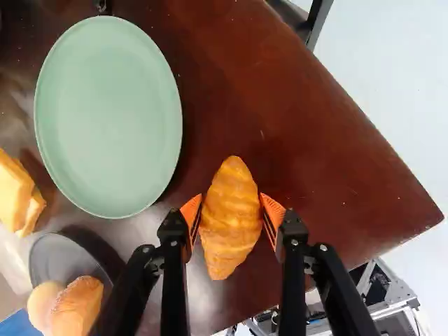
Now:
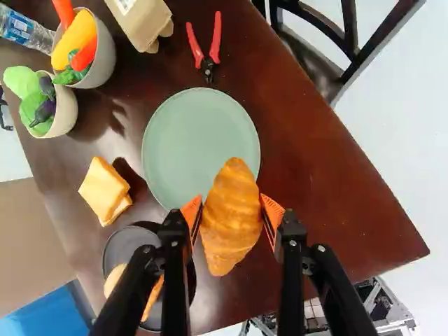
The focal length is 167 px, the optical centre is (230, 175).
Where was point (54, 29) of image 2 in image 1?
out of view
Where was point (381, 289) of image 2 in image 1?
[376, 265]
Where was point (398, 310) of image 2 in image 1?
[398, 289]
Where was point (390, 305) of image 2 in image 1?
[388, 283]
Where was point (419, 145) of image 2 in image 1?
[403, 103]
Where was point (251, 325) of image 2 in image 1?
[240, 324]
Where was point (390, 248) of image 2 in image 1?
[385, 220]
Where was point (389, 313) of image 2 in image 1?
[388, 293]
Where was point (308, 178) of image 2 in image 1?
[255, 132]
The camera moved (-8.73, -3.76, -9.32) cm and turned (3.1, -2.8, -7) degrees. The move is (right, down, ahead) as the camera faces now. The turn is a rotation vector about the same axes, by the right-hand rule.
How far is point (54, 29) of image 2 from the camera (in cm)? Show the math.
Same point in image 1: out of view, so can't triangulate
Depth by eye: about 46.1 cm
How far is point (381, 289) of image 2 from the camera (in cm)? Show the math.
Same point in image 1: (376, 265)
Lens distortion: too large to triangulate
Depth by eye: about 53.2 cm
